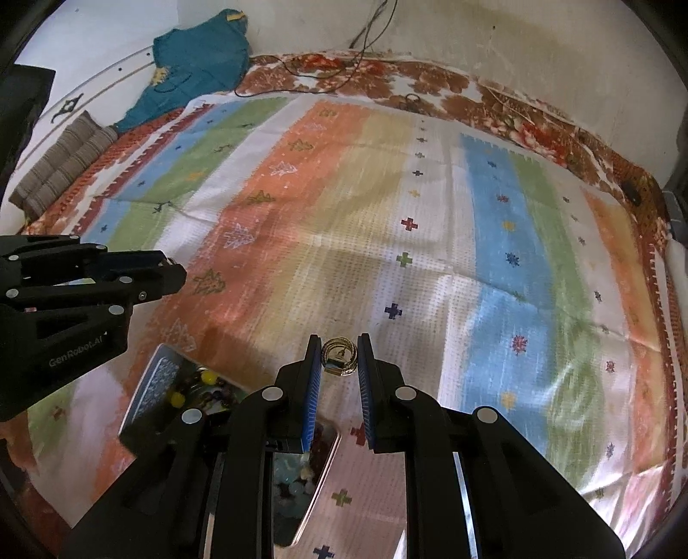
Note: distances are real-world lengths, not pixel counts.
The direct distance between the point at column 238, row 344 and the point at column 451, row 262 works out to 9.1 inches.
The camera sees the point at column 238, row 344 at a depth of 8.8 inches.
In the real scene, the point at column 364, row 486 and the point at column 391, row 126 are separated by 21.1 inches, point to point.
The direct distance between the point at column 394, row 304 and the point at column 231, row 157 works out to 13.6 inches.
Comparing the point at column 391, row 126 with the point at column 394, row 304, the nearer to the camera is the point at column 394, row 304.
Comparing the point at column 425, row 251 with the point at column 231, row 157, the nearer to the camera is the point at column 425, row 251.
